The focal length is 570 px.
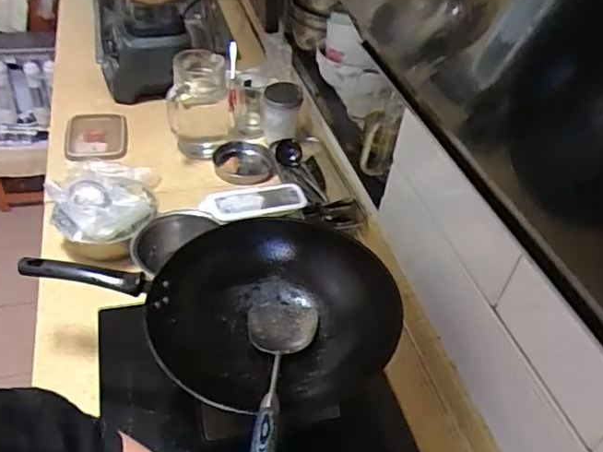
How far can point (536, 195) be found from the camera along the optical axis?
0.862m

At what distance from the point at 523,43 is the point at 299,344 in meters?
0.570

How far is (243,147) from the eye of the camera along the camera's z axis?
1240 mm

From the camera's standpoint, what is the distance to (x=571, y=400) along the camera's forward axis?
62.0 cm

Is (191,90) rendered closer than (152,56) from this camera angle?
Yes

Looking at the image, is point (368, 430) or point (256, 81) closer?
point (368, 430)

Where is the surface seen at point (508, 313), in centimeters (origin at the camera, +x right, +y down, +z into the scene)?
(25.1, 10.6, 69.4)

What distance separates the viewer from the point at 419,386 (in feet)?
2.752

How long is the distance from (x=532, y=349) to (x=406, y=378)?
0.219 m

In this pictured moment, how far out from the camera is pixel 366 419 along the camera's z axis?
76.4cm

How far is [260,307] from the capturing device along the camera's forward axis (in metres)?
0.833

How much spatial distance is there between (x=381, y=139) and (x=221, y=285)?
451mm

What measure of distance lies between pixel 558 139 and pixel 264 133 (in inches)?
24.27

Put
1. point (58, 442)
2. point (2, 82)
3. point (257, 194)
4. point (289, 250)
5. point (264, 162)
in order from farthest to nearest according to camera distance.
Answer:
point (2, 82), point (264, 162), point (257, 194), point (289, 250), point (58, 442)

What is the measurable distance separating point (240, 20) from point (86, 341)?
1.132 m

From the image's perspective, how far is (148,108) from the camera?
4.226 feet

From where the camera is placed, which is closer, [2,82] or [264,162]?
[264,162]

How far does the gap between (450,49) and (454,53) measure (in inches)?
0.43

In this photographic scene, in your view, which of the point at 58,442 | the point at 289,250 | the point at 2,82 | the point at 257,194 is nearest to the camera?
the point at 58,442

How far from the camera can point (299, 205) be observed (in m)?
1.019

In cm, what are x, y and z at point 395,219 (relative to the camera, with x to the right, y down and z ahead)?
(16.8, -1.2, 102.8)

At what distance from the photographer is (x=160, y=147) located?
1.269 m

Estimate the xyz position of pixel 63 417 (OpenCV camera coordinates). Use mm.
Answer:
(-163, 130, 373)
